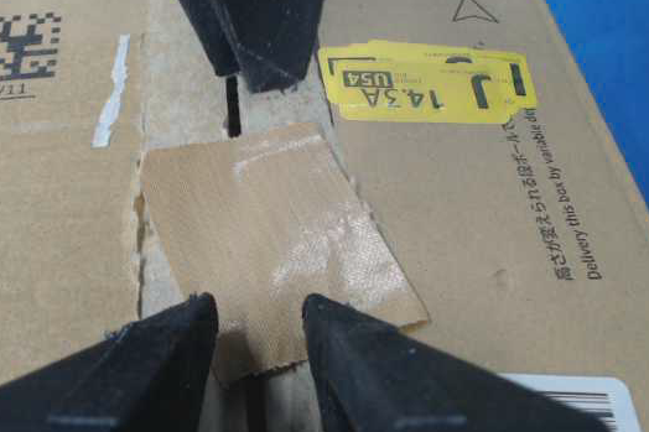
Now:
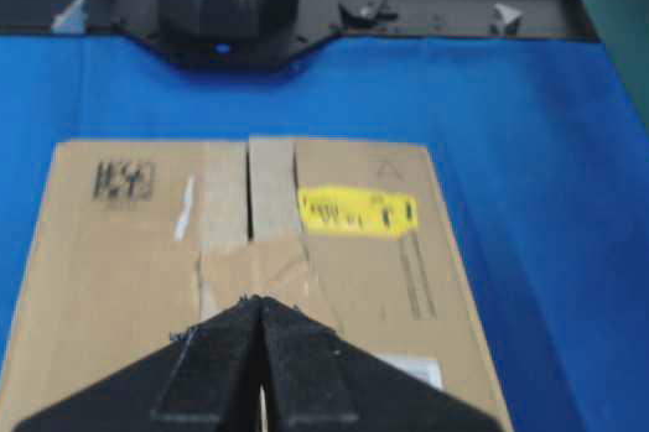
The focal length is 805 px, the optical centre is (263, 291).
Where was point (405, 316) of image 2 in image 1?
[541, 272]
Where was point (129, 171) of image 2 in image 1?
[15, 32]
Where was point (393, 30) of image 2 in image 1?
out of view
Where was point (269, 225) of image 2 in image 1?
[269, 112]
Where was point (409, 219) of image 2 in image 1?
[520, 91]
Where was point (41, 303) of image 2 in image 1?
out of view
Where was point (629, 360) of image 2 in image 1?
out of view
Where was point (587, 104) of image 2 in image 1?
out of view
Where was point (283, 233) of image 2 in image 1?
[294, 125]
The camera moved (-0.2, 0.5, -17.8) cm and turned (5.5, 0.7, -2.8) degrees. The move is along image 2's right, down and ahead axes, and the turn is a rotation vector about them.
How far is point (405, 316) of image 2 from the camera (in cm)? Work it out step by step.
Same point in image 1: (541, 272)
Lens distortion: small
Corrected for the turn = (541, 272) rotated by (-5.5, -0.7, 2.8) degrees = (530, 363)
Shift in x = 530 - 405 = 125 px
Pixels from centre = 530 - 263 = 267 px
Depth = (focal length * move right - pixels from centre * move ahead) / shift = (805 * (-0.2) - 267 * (-17.8)) / 125 = (-161 - (-4752.6)) / 125 = 4591.6 / 125 = 36.7 cm
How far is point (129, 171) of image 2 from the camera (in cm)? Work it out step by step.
Same point in image 1: (15, 32)
Lens distortion: small
Corrected for the turn = (15, 32) rotated by (-5.5, -0.7, 2.8) degrees = (22, 103)
Shift in x = 22 - 129 = -107 px
Pixels from centre = 22 - 263 = -241 px
Depth = (focal length * move right - pixels from centre * move ahead) / shift = (805 * (-0.2) - (-241) * (-17.8)) / (-107) = (-161 - 4289.8) / (-107) = -4450.8 / (-107) = 41.6 cm
